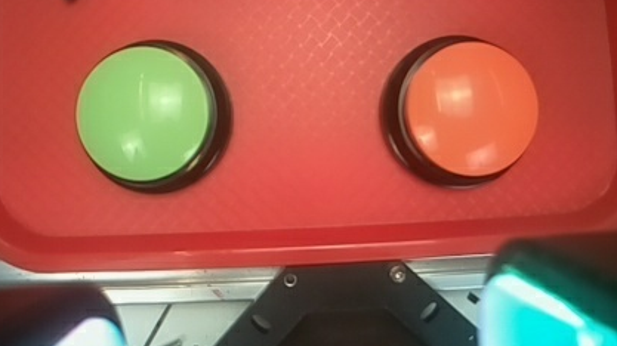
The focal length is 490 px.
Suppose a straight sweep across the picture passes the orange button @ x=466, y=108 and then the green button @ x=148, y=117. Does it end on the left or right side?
left
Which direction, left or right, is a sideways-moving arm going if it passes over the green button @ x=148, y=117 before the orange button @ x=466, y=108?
right
